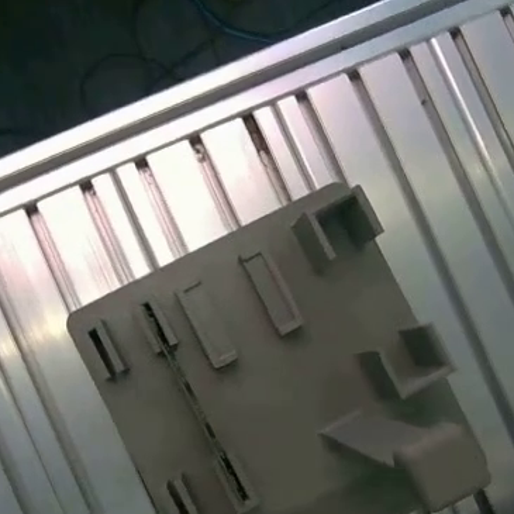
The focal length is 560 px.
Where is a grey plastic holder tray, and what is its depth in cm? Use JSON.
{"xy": [261, 366], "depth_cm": 36.2}
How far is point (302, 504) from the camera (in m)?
0.36
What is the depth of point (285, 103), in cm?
37.7
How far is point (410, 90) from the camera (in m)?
0.38
